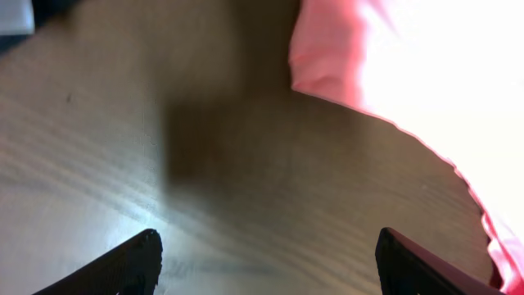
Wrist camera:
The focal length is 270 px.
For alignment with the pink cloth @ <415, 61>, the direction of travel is right.
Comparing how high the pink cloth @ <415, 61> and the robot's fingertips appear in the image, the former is higher.
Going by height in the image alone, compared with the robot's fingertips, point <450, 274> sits lower.
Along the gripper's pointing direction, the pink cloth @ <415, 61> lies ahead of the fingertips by 135 mm.
